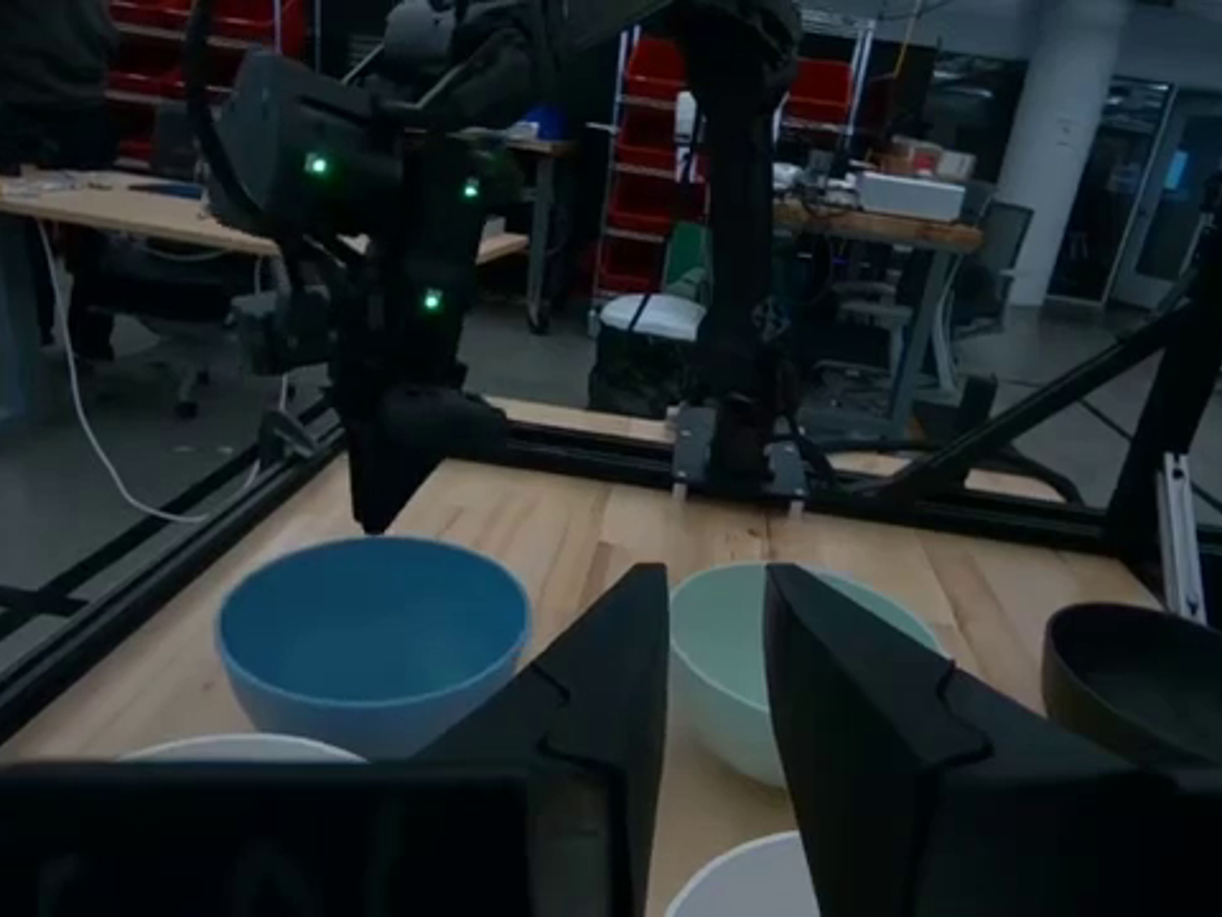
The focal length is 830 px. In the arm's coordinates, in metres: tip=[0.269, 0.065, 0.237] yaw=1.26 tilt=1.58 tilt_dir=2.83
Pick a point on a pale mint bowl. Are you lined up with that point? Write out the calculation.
Pale mint bowl: at (731, 650)
Where the gripper would land if lowered straight down: below the picture
Offset right in the picture ≈ 0.059 m
Offset up in the picture ≈ 0.333 m
Picture right, in the arm's axes = (cos(yaw), sin(yaw)) = (cos(1.26), sin(1.26)) = (0.306, 0.952)
Picture up, in the arm's axes = (-sin(yaw), cos(yaw)) = (-0.952, 0.306)
Move = offset right * picture right + offset up * picture up = 0.059 * (0.306, 0.952) + 0.333 * (-0.952, 0.306) = (-0.299, 0.158) m
Target = tip + move = (0.269, 0.065) + (-0.299, 0.158) = (-0.030, 0.223) m
Length of the move = sqrt((-0.299)^2 + 0.158^2) = 0.338 m
Lined up (within 0.02 m)? 0.338 >= 0.02, so no
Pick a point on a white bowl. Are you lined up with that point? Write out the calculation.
White bowl: at (742, 880)
Where the gripper would land if lowered straight down: below the picture
Offset right in the picture ≈ 0.043 m
Offset up in the picture ≈ 0.136 m
Picture right, in the arm's axes = (cos(yaw), sin(yaw)) = (cos(1.26), sin(1.26)) = (0.306, 0.952)
Picture up, in the arm's axes = (-sin(yaw), cos(yaw)) = (-0.952, 0.306)
Move = offset right * picture right + offset up * picture up = 0.043 * (0.306, 0.952) + 0.136 * (-0.952, 0.306) = (-0.116, 0.083) m
Target = tip + move = (0.269, 0.065) + (-0.116, 0.083) = (0.153, 0.148) m
Length of the move = sqrt((-0.116)^2 + 0.083^2) = 0.143 m
Lined up (within 0.02 m)? 0.143 >= 0.02, so no
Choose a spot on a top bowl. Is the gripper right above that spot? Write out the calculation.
Top bowl: at (375, 627)
Where the gripper would land if lowered straight down: below the picture
Offset right in the picture ≈ -0.149 m
Offset up in the picture ≈ 0.320 m
Picture right, in the arm's axes = (cos(yaw), sin(yaw)) = (cos(1.26), sin(1.26)) = (0.306, 0.952)
Picture up, in the arm's axes = (-sin(yaw), cos(yaw)) = (-0.952, 0.306)
Move = offset right * picture right + offset up * picture up = -0.149 * (0.306, 0.952) + 0.320 * (-0.952, 0.306) = (-0.350, -0.044) m
Target = tip + move = (0.269, 0.065) + (-0.350, -0.044) = (-0.081, 0.021) m
Length of the move = sqrt((-0.350)^2 + (-0.044)^2) = 0.353 m
Lined up (within 0.02 m)? 0.353 >= 0.02, so no
